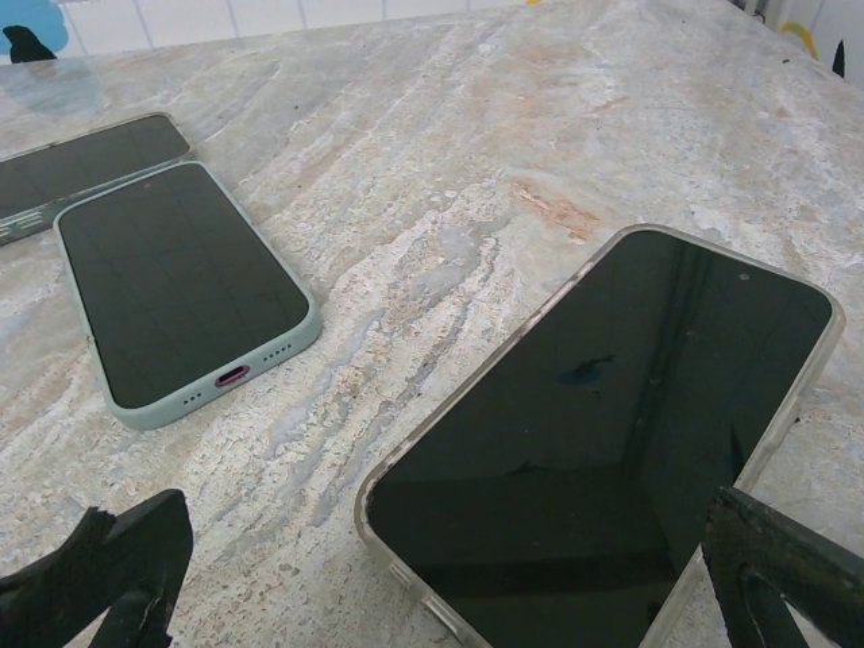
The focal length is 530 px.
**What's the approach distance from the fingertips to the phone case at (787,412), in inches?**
1.8 inches

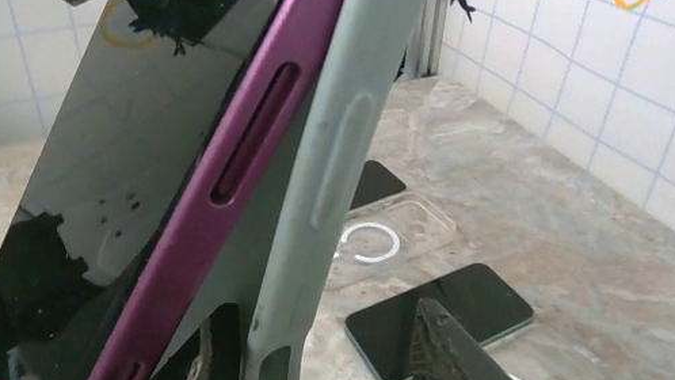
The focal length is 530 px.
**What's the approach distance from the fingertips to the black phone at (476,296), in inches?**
10.6 inches

